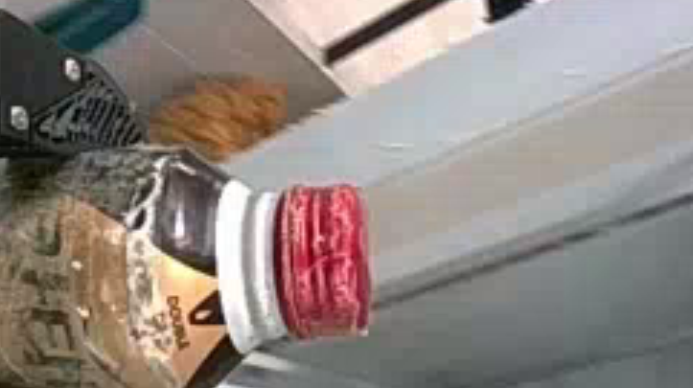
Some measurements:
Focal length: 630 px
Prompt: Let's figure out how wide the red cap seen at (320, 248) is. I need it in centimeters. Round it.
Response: Best guess: 2 centimeters.

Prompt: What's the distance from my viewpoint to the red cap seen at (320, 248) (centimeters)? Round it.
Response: It's about 12 centimeters away.

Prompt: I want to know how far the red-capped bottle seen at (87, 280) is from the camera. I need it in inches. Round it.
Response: The red-capped bottle seen at (87, 280) sits about 5 inches away.

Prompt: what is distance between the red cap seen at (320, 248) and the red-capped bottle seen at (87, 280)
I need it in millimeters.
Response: About 47 millimeters apart.

